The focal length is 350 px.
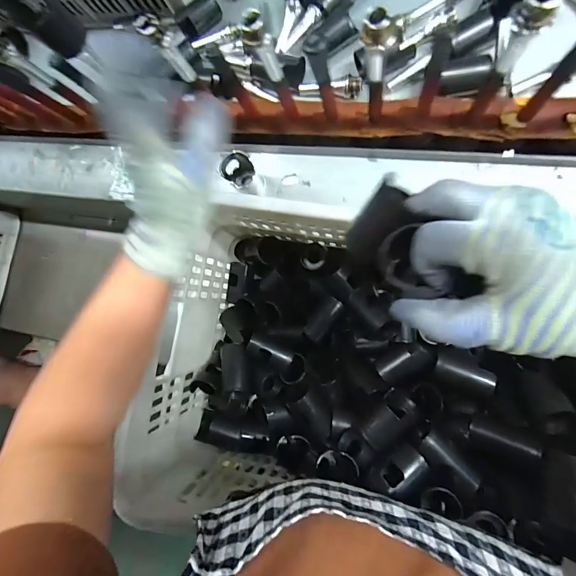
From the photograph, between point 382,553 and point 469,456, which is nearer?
point 382,553

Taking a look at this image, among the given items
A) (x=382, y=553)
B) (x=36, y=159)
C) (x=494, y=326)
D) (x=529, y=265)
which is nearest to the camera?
(x=529, y=265)

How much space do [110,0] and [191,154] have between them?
1.506 ft

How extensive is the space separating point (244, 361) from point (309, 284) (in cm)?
14.7

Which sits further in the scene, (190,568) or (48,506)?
(48,506)

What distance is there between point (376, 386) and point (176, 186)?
358 millimetres

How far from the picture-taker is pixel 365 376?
1.575 feet

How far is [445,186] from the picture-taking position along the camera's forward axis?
206 millimetres

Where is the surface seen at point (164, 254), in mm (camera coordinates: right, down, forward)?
(-98, -29, 267)

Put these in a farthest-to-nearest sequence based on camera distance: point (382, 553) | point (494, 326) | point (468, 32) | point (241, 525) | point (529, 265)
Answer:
point (468, 32) > point (241, 525) > point (382, 553) > point (494, 326) > point (529, 265)

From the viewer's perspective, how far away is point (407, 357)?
47.3 centimetres

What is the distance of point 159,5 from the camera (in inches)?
18.45

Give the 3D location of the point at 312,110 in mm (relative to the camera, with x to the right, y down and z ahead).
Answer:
(30, -237, 439)

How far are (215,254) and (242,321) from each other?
0.362ft

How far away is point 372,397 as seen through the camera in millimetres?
468

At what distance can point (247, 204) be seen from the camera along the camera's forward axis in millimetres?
355

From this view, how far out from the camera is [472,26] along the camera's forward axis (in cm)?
39.1

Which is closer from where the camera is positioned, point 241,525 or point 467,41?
point 241,525

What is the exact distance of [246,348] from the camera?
1.676ft

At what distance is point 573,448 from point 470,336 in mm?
324

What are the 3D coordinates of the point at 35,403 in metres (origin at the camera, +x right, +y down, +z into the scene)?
(-0.204, 0.090, 0.280)

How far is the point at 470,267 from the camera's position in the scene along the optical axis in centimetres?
19.4

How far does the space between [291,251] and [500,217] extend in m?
0.353
